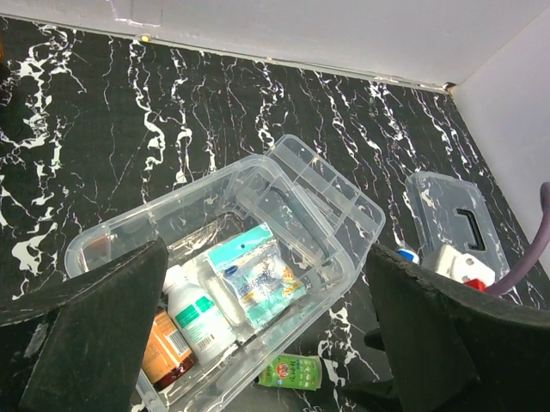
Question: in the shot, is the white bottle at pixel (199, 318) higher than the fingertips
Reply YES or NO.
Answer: NO

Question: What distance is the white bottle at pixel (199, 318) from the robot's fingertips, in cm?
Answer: ~21.1 cm

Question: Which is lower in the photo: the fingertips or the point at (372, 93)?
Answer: The fingertips

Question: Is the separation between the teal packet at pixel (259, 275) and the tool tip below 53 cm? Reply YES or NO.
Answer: YES

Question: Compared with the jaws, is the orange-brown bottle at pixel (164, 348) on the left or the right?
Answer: Left

